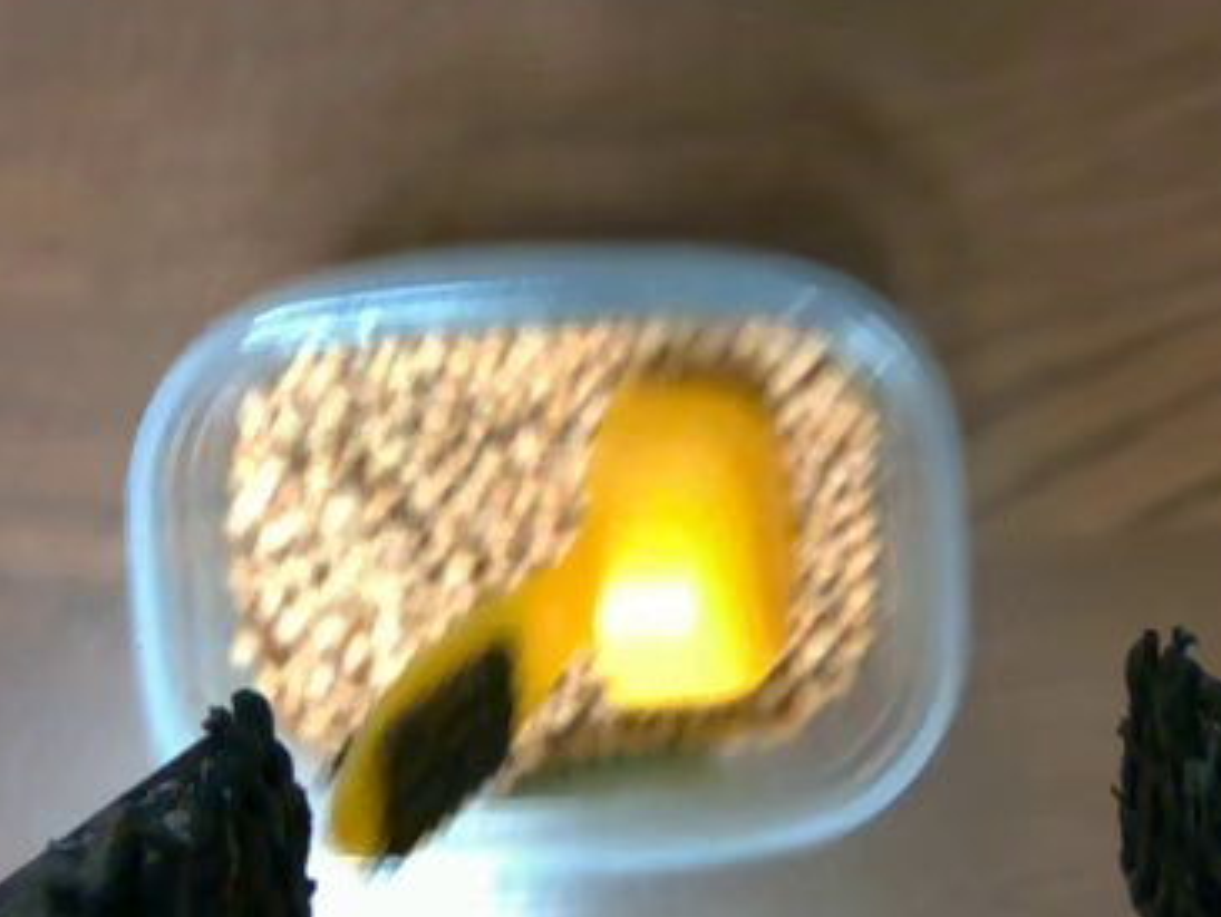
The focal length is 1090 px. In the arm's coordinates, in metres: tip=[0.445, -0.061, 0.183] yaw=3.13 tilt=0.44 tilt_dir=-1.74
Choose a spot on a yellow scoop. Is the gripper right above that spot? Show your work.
Yellow scoop: pixel (664, 594)
Going straight down, the gripper lands at: (631, 574)
Offset right in the image ~ 0.006 m
Offset up in the image ~ -0.003 m
Image right, in the arm's axes = (cos(yaw), sin(yaw)) = (cos(3.13), sin(3.13)) = (-1.000, 0.012)
Image up, in the arm's axes = (-sin(yaw), cos(yaw)) = (-0.012, -1.000)
Move = offset right * image right + offset up * image up = 0.006 * (-1.000, 0.012) + (-0.003) * (-0.012, -1.000) = (-0.006, 0.003) m
New position = tip + move = (0.445, -0.061) + (-0.006, 0.003) = (0.439, -0.058) m
Length of the move = sqrt((-0.006)**2 + 0.003**2) = 0.007 m
Lined up (within 0.02 m)? 0.007 < 0.02, so yes
